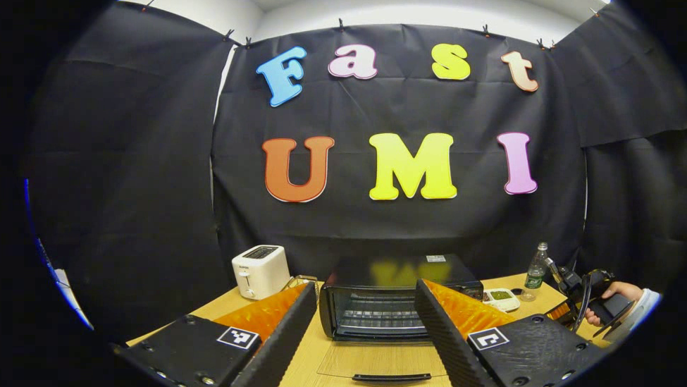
The depth at the point at (387, 22) is 33.0 inches.
The depth at the point at (204, 118) is 31.1 inches.
Seen from the camera, the point at (390, 210) lies at a depth of 32.1 inches.
